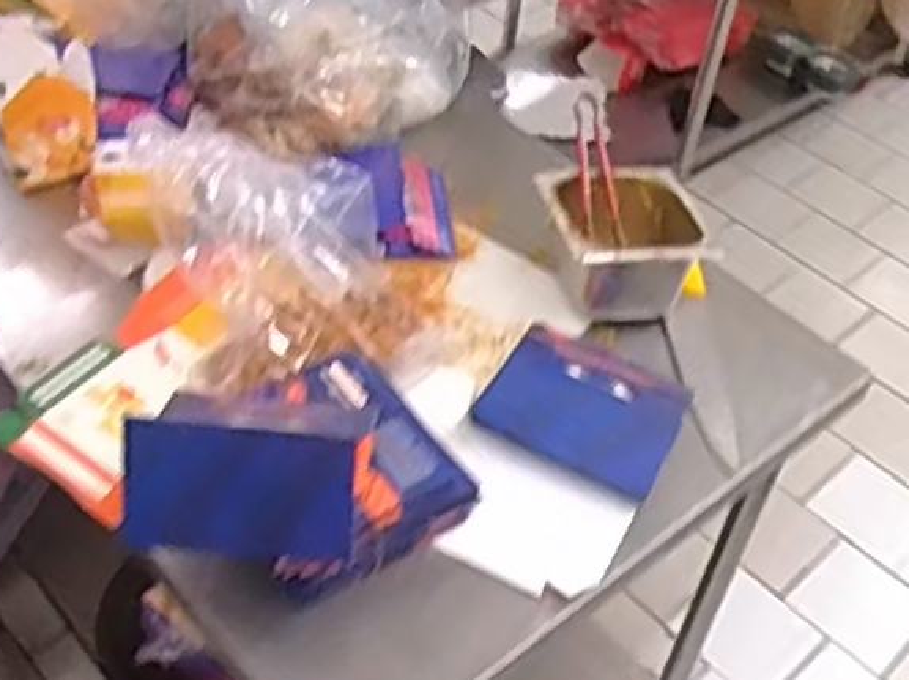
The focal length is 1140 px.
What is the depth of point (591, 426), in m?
1.082
